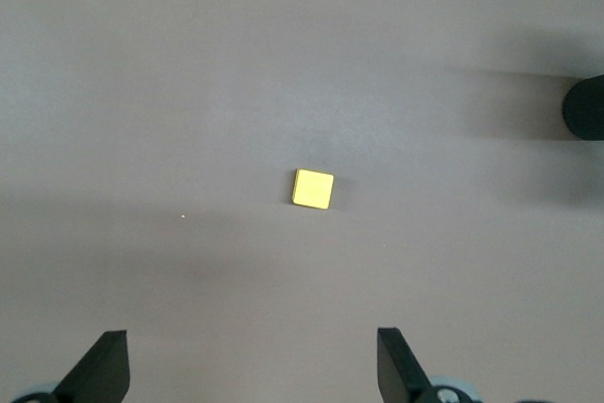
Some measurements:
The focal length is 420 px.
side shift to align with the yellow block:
Right by 58 millimetres.
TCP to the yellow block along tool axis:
435 millimetres.
